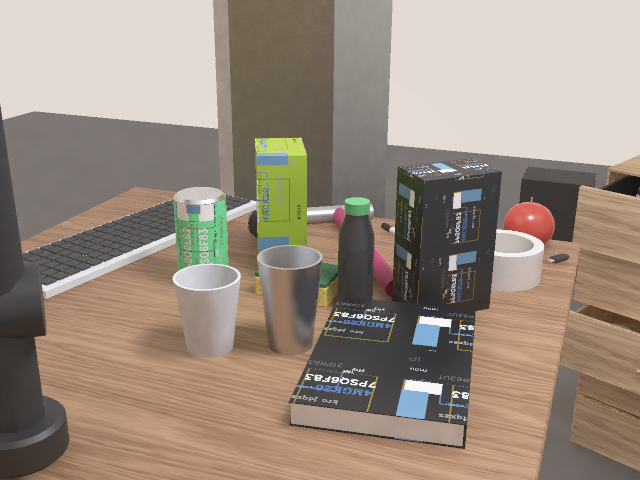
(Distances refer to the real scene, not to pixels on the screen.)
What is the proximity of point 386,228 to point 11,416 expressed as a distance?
2.262 ft

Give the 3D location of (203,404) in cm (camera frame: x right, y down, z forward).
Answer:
(-11.3, 16.0, 75.7)

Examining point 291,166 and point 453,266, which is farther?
point 291,166

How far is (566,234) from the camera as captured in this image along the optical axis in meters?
3.404

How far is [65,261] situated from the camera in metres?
1.049

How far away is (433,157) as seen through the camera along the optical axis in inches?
211.10

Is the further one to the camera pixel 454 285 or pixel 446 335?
pixel 454 285

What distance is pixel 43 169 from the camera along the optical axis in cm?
501.6

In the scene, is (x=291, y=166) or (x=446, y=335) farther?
(x=291, y=166)

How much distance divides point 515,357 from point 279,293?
26.7cm

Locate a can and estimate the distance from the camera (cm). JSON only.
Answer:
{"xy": [200, 227], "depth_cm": 97.0}

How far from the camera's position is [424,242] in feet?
2.914

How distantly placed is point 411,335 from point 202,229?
30.2 cm

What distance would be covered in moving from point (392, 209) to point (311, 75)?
2.186m

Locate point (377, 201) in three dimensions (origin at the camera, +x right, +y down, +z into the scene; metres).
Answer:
(0.203, -0.136, 2.752)

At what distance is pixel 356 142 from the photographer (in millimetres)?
2432

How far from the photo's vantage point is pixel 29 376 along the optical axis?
647 millimetres

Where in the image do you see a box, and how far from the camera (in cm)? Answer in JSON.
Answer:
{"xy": [446, 233], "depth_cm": 89.6}

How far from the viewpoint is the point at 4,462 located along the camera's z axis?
2.102 ft
